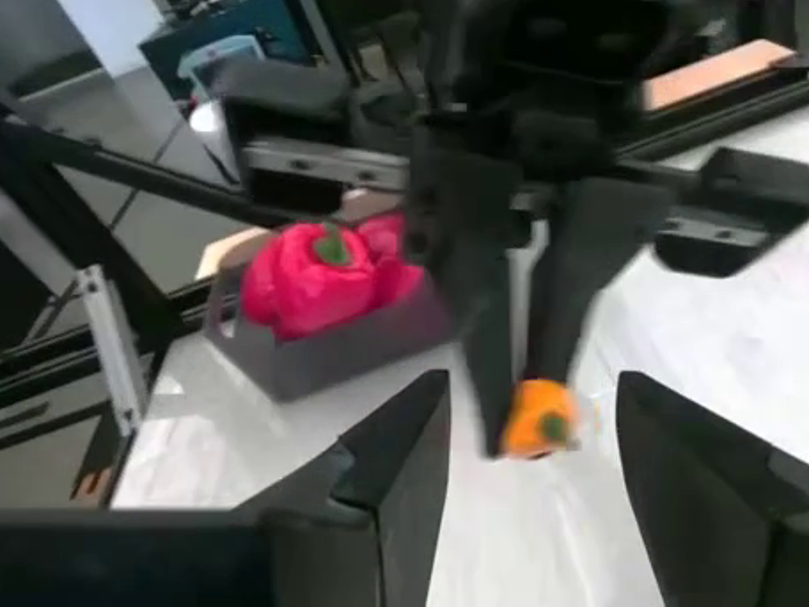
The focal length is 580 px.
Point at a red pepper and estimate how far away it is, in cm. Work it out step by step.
Location: (325, 268)
Endpoints: (275, 280), (373, 280)
Apparent size = 373 − 275 = 98 px
Actual size ≈ 6.8 cm
Distance from the camera = focal length × actual size ÷ apparent size = 580 × 6.8 ÷ 98 = 40.2 cm
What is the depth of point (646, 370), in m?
0.380
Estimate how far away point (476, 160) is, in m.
0.159
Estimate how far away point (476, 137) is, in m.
0.172
